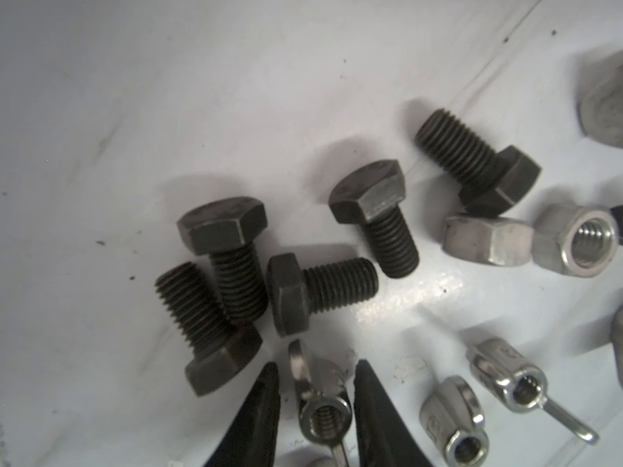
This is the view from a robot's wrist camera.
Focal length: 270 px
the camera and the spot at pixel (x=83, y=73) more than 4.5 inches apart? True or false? False.
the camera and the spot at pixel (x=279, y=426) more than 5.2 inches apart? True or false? False.
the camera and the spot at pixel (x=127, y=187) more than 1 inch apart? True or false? True.
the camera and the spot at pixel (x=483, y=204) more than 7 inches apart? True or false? False.
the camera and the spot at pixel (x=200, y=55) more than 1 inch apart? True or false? True.
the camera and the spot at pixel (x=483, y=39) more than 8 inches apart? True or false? False.
